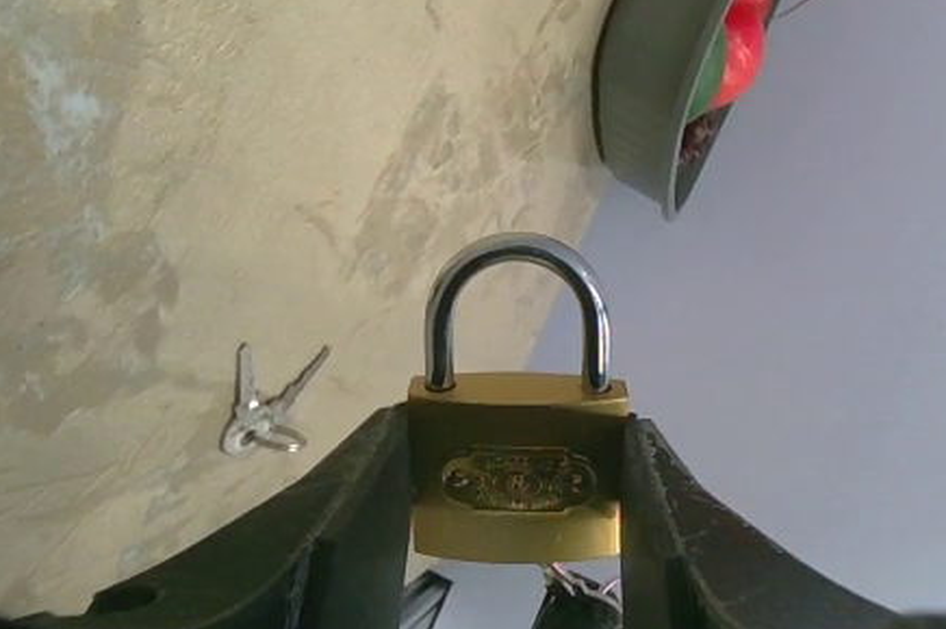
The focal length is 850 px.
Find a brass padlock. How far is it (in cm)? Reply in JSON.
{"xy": [515, 447], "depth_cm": 14.2}
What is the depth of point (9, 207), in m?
0.155
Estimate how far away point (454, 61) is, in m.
0.312
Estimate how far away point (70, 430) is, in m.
0.197
